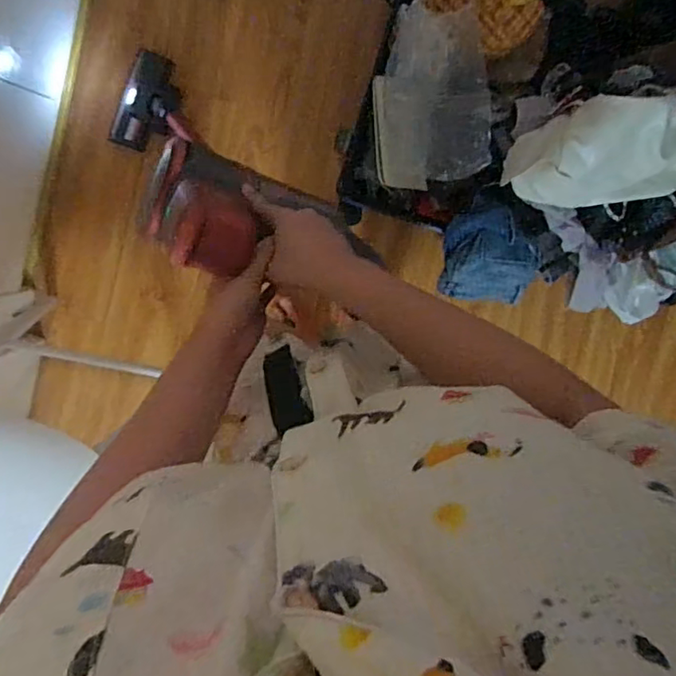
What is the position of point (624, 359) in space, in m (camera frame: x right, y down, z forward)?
(0.643, 0.044, 1.248)

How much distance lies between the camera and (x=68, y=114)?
50.86 inches

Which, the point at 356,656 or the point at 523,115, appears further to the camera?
the point at 523,115

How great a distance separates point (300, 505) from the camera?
276 mm

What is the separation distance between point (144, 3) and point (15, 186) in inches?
19.12

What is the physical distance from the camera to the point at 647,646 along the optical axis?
186mm

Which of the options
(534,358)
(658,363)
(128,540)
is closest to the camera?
(128,540)

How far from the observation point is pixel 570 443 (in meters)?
0.257

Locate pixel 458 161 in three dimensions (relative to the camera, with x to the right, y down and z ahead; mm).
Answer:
(249, -364, 1115)

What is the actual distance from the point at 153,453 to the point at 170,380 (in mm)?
57

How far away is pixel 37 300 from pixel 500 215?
107.0cm

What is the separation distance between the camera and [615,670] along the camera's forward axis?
17.9 centimetres

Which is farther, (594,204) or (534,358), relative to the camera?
(594,204)

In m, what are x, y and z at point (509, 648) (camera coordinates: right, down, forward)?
(0.057, 0.099, 0.197)

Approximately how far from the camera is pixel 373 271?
1.692 ft

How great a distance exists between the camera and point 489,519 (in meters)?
0.226

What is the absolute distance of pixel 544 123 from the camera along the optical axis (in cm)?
100.2

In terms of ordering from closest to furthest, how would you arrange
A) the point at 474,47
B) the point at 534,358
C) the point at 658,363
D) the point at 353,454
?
the point at 353,454, the point at 534,358, the point at 474,47, the point at 658,363

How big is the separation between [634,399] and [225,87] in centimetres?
117.8

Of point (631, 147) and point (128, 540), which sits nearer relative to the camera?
point (128, 540)

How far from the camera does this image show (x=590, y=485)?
9.27 inches

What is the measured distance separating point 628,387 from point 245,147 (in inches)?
40.75

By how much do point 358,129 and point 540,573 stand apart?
1131 millimetres
